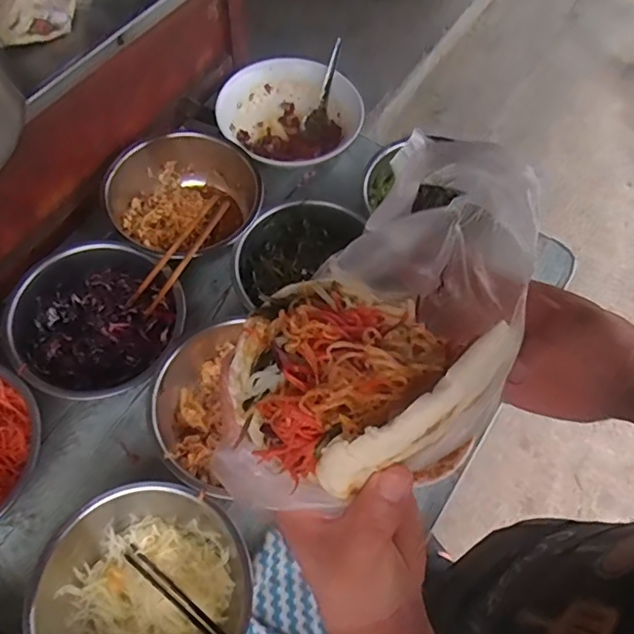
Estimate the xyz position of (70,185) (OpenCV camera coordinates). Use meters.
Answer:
(-0.329, -0.175, 0.754)

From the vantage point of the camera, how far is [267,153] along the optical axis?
83.7 centimetres

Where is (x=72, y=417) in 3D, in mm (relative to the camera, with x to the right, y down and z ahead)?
(-312, 128, 719)

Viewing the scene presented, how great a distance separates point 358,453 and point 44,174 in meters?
0.622

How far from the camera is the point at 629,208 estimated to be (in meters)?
2.062

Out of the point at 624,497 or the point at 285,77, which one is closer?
the point at 285,77

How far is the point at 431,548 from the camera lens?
1.320 metres

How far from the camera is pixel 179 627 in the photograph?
1.918 ft

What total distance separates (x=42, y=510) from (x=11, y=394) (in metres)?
0.138

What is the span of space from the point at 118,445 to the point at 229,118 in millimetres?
498

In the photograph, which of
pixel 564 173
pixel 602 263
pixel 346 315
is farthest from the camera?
pixel 564 173

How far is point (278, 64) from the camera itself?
91.5cm

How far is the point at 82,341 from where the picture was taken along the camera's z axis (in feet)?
2.317

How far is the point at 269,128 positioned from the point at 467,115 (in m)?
1.528

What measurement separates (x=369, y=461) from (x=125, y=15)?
0.683m

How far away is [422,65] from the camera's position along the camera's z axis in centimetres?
200.4

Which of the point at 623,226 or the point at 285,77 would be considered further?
the point at 623,226

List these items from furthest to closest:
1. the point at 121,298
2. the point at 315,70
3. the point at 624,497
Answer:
the point at 624,497 > the point at 315,70 > the point at 121,298

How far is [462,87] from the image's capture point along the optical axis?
2.115 m

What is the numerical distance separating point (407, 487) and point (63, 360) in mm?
551

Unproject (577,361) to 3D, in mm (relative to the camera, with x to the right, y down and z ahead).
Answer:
(157, 27, 339)

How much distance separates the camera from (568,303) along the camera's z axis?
349mm

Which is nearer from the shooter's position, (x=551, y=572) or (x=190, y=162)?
(x=551, y=572)
